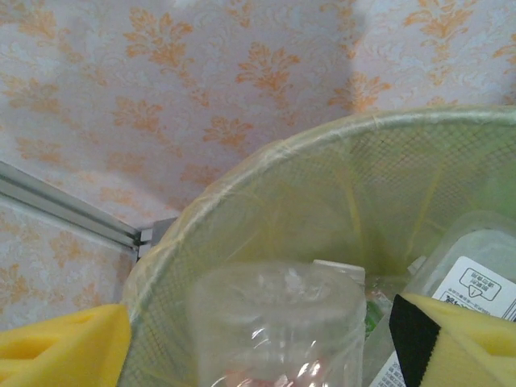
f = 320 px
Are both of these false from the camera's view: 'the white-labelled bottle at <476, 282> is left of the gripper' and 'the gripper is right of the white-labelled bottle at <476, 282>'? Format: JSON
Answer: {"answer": "yes"}
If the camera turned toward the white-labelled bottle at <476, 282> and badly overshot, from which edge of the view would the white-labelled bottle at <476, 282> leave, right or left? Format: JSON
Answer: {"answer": "left"}
